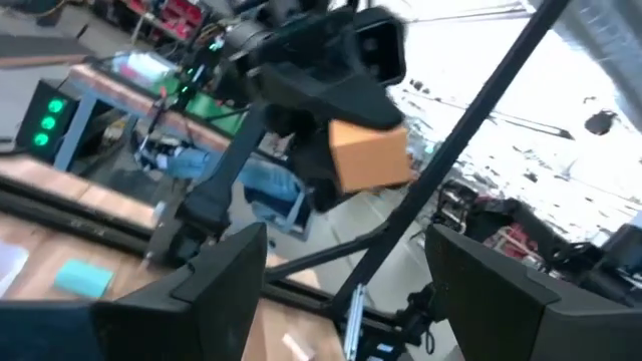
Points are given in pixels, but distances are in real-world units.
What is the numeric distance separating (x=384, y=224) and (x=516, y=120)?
149.69 inches

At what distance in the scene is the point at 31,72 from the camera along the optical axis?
9.044 ft

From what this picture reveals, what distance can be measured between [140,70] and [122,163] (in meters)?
0.770

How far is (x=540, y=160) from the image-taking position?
3716 millimetres

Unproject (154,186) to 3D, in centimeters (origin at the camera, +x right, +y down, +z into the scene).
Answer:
(-107.6, 1.5, 206.6)

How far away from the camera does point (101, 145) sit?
6.787 feet

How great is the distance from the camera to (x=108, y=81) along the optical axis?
4.349 ft

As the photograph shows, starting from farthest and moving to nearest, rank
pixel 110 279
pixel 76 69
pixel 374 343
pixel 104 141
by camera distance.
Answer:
1. pixel 104 141
2. pixel 76 69
3. pixel 374 343
4. pixel 110 279

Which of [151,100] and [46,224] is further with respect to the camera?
[151,100]

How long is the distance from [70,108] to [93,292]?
1.757 m

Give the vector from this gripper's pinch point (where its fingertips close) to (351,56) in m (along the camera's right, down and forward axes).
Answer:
(0.006, -0.094, 0.081)

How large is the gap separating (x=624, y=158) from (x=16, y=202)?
15.033 feet

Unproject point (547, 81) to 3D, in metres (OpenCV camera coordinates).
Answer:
(2.407, -1.097, 3.459)

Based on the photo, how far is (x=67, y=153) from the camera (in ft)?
4.504

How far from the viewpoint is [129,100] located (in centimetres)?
132.4

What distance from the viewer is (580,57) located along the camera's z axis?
3215mm

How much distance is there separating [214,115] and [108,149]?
3.219ft

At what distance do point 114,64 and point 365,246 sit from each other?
152.9 cm

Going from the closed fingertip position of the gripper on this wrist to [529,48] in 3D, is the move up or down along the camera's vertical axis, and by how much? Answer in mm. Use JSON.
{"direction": "up", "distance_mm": 272}

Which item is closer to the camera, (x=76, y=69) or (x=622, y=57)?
(x=76, y=69)

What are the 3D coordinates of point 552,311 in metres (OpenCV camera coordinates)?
(0.042, 0.023, 0.059)

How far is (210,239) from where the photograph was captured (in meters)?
0.600

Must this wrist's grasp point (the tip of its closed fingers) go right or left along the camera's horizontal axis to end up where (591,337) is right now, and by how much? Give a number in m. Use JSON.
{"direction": "right", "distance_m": 0.033}

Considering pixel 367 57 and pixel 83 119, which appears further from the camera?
pixel 83 119

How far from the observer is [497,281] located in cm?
7.3

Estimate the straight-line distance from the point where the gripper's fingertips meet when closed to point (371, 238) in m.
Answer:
0.602

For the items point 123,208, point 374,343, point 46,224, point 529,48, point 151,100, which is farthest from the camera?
point 151,100
